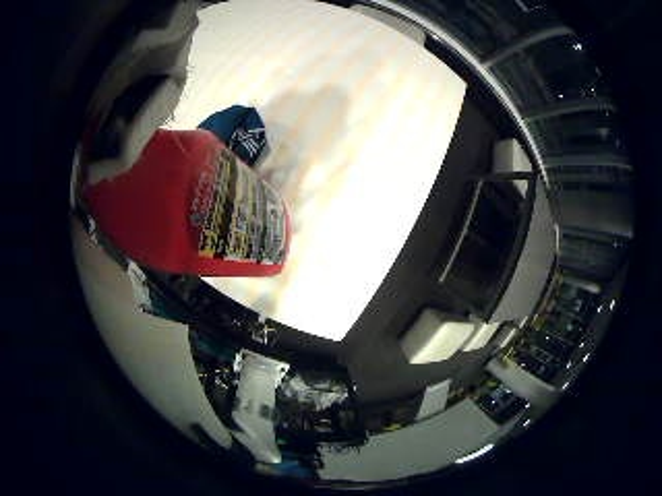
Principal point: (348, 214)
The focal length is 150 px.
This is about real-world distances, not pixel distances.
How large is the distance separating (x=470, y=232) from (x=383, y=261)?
1099mm

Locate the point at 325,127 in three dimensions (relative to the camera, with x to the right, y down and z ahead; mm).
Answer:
(-54, -168, 308)

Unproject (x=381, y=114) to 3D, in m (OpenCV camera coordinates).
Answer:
(0.072, -0.214, 0.331)

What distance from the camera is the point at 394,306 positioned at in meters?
1.101

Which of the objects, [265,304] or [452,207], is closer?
[265,304]

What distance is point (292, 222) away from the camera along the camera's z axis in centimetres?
30.6

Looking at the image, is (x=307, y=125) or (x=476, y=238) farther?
(x=476, y=238)

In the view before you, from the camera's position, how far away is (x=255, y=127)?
8.03 inches

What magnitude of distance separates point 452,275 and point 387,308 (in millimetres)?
662

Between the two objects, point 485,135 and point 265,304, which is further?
point 485,135

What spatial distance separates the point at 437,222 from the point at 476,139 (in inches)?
38.02

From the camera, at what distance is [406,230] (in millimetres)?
359

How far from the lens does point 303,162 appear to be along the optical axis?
30.4 centimetres

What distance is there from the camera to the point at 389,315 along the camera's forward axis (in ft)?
3.608

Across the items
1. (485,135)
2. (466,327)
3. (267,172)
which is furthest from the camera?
(485,135)

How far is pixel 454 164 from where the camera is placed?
1.135 meters

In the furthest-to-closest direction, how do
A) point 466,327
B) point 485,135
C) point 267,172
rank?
point 485,135 > point 466,327 > point 267,172

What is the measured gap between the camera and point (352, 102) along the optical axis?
1.035 ft

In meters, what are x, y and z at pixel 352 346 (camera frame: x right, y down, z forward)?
(0.014, 1.219, 1.059)

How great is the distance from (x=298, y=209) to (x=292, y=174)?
7.2 cm

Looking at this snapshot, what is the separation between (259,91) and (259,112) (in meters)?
0.058

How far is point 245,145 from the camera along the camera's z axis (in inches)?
8.11

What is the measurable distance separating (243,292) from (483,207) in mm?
1767
